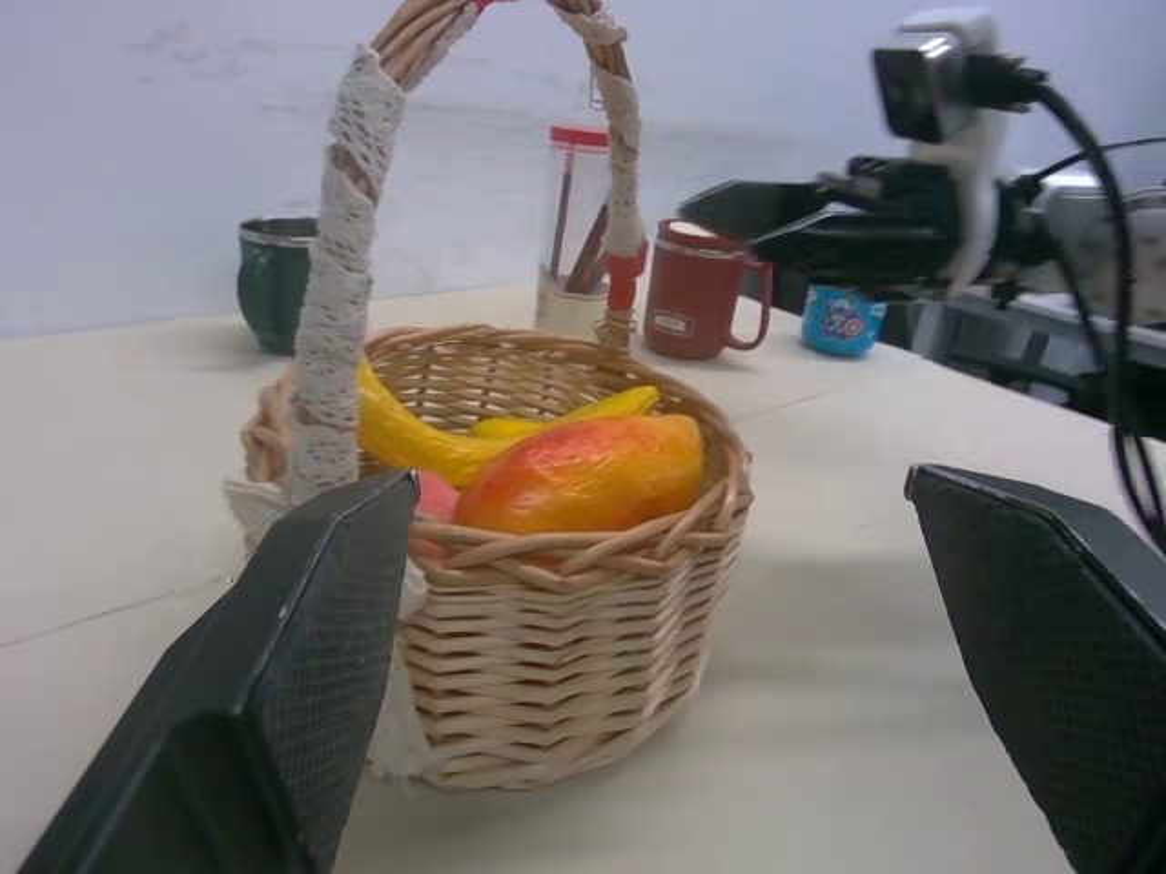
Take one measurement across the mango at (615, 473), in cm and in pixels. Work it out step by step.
Actual size ~ 8.5 cm
Edge pixels: (476, 479), (702, 470)
Size in the image = sqrt((702 - 476)**2 + (479 - 470)**2) = 226 px
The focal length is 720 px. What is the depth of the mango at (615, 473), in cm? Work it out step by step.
Depth = focal length * actual size / size in the image = 720 * 8.5 / 226 = 27.1 cm
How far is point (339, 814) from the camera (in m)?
0.071
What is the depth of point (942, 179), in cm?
29.4
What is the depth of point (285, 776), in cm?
6.0
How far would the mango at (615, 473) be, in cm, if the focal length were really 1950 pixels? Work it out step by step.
Depth = focal length * actual size / size in the image = 1950 * 8.5 / 226 = 73.3 cm
